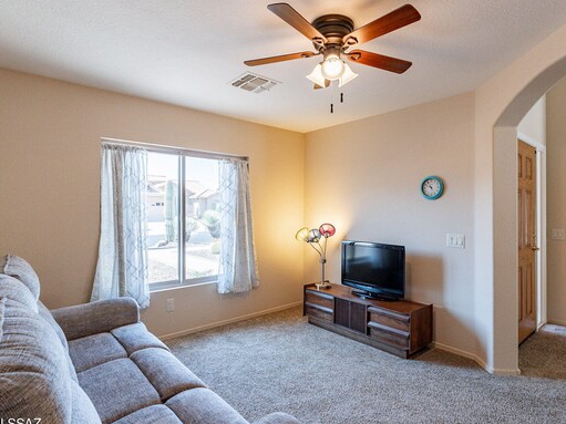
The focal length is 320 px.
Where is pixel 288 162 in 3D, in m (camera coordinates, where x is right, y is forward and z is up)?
(0.09, 4.59, 0.71)

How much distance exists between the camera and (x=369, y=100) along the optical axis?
3.30 meters

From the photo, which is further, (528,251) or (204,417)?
(528,251)

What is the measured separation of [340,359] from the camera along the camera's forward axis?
302 cm

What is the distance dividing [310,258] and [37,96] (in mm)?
3498

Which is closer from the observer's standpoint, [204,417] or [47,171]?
[204,417]

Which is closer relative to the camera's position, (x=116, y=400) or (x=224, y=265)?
(x=116, y=400)

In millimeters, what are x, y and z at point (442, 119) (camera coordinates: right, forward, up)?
(1632, 3194, 949)

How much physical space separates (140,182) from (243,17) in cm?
207

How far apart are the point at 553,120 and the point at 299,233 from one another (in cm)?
345

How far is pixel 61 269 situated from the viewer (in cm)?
298

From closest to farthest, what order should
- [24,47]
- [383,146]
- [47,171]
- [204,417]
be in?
[204,417], [24,47], [47,171], [383,146]

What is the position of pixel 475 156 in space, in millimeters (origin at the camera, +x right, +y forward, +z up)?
(1806, 2914, 518)

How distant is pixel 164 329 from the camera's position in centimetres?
355

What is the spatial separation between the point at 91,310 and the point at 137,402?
1192 millimetres

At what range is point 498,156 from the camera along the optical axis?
8.80 feet

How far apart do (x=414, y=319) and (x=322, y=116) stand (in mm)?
2494

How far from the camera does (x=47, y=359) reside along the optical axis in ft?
3.02

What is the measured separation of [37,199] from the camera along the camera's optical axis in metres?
2.87

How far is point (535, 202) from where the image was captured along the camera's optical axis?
3.61m

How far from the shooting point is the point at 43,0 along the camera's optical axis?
6.03 feet

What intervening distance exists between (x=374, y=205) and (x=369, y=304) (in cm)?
119

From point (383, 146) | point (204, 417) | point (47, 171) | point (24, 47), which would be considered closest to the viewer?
point (204, 417)
